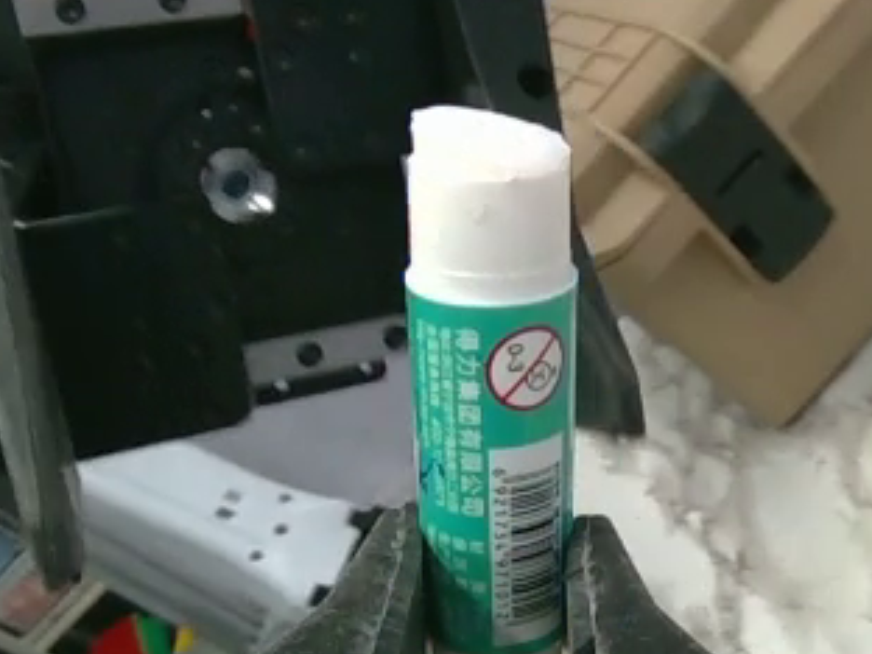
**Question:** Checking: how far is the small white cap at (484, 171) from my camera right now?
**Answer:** around 11.2 cm

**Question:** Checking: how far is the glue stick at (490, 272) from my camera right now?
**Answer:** around 11.5 cm

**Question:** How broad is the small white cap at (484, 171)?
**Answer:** around 1.7 cm

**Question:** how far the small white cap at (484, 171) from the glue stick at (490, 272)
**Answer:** around 1.1 cm

